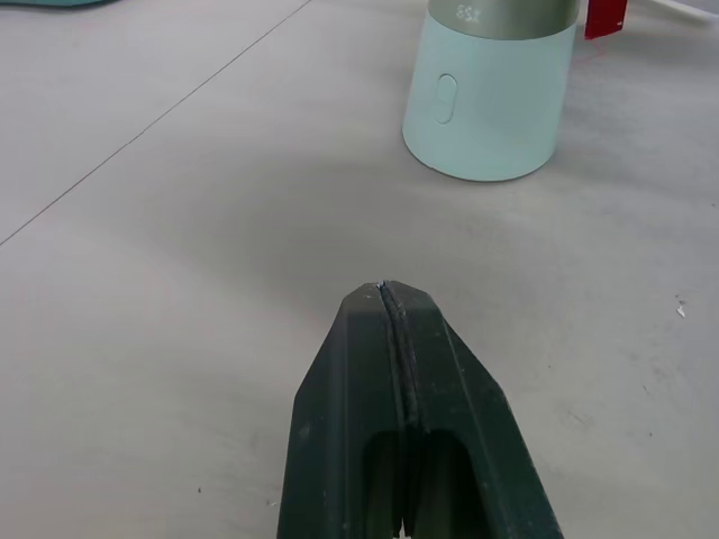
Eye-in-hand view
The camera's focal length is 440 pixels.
the spot at pixel (121,133) camera depth = 25.9cm.
the spot at pixel (172,447) distance from viewpoint = 13.6cm.
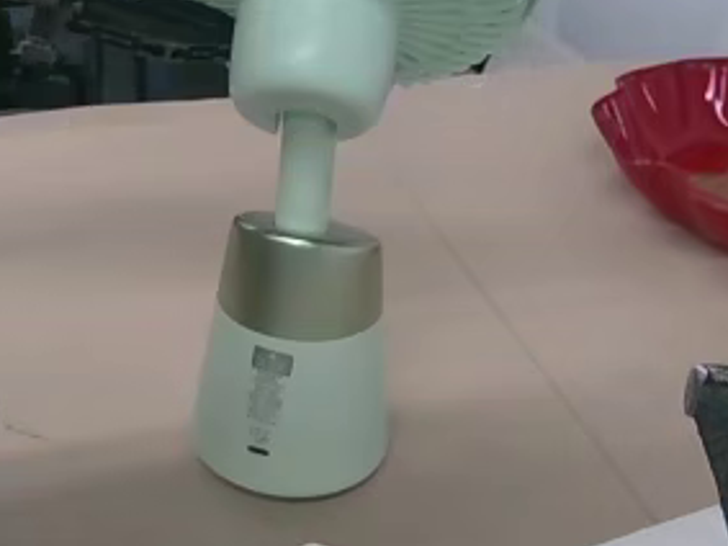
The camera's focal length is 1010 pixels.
the spot at pixel (45,449) camera depth = 40.2cm.
the spot at pixel (436,462) distance from viewpoint = 41.4cm.
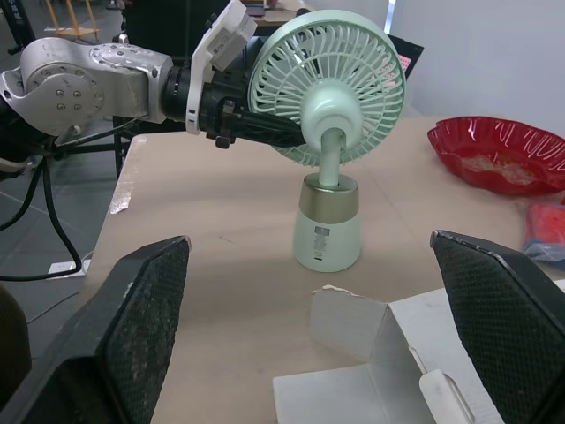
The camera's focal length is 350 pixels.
the spot at pixel (481,341) camera depth = 7.7cm.
the spot at pixel (378,190) distance from viewpoint = 51.3cm.
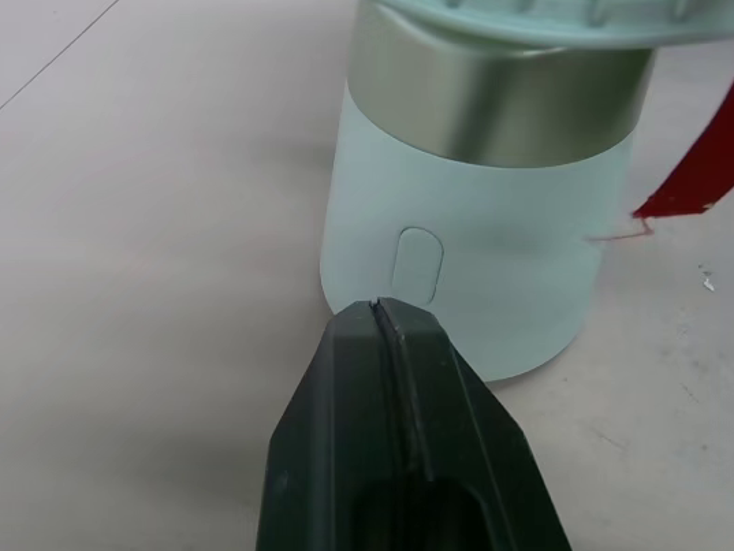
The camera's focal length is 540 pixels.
the spot at pixel (353,200) camera depth = 12.3cm.
the spot at pixel (183,215) distance from viewpoint = 17.9cm.
